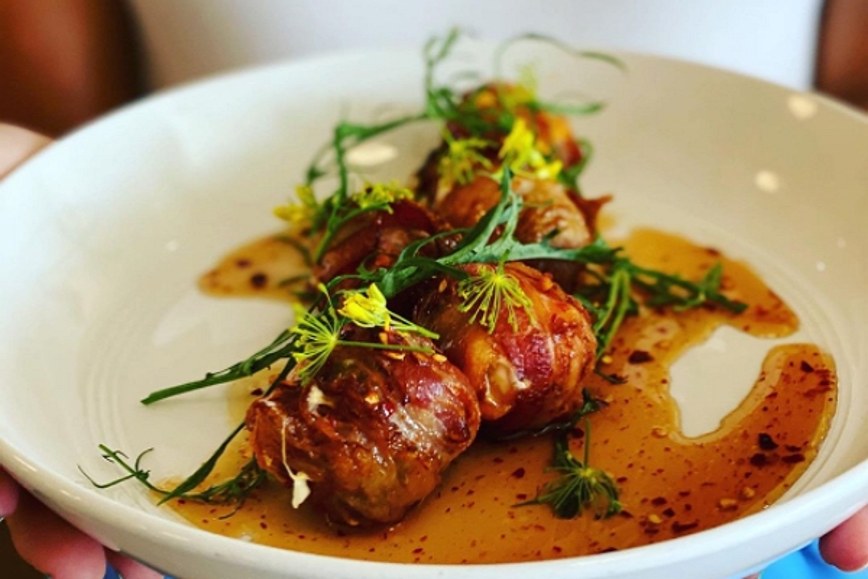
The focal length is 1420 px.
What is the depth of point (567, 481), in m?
0.32
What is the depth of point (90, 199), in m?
0.44
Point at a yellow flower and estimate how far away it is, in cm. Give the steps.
Pixel: (527, 154)
Edges: (508, 135), (550, 178)
Span in the image = √((550 - 508)² + (178 - 135)²) = 60 px
Physical span ≈ 1.8 cm
Distance = focal length × physical span / span in the image = 1420 × 1.8 / 60 = 42.6 cm
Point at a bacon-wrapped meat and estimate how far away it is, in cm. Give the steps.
Pixel: (366, 427)
Edges: (256, 456), (473, 398)
Span in the image = √((473 - 256)² + (456 - 398)²) = 225 px
Physical span ≈ 4.8 cm
Distance = focal length × physical span / span in the image = 1420 × 4.8 / 225 = 30.3 cm
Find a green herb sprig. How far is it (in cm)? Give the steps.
Pixel: (577, 484)
Edges: (554, 440), (601, 517)
Span in the image = √((601 - 554)² + (517 - 440)²) = 90 px
Physical span ≈ 2.0 cm
Distance = focal length × physical span / span in the image = 1420 × 2.0 / 90 = 31.6 cm
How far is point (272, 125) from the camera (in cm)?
48.2
